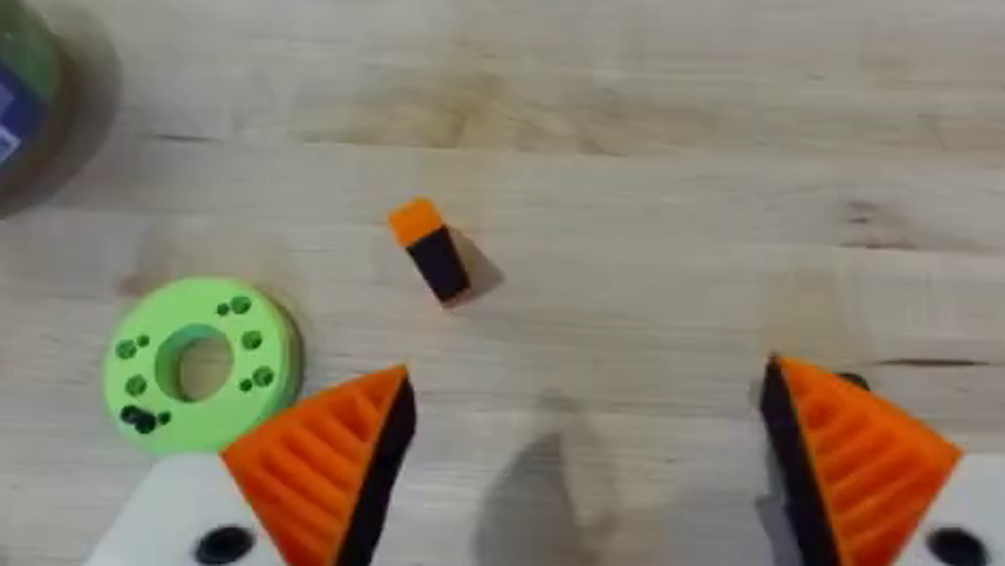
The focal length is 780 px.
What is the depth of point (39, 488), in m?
0.376
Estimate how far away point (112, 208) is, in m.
0.412
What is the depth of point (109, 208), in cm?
41.2
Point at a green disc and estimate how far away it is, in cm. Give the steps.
Location: (197, 308)
Edge pixels: (113, 419), (280, 308)
Size in the image = sqrt((280 - 113)^2 + (419 - 308)^2) = 201 px
True size ≈ 8.9 cm
Depth = focal length * true size / size in the image = 780 * 8.9 / 201 = 34.5 cm
